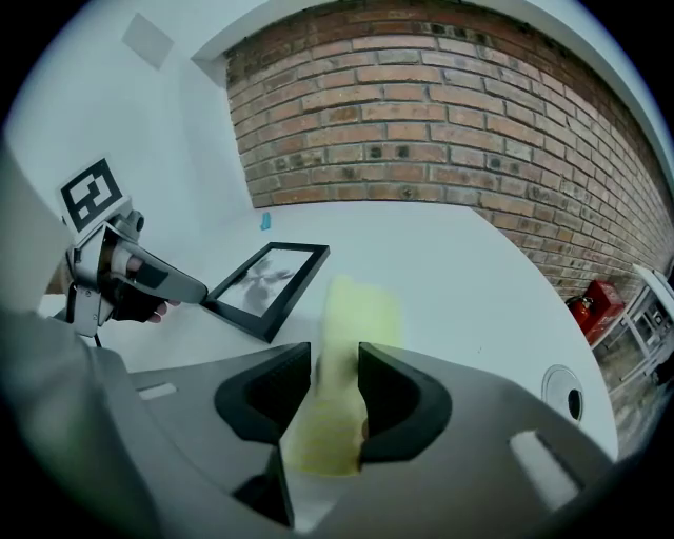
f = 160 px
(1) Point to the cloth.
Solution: (356, 310)
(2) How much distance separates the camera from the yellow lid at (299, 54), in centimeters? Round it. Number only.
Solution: can't see any yellow lid
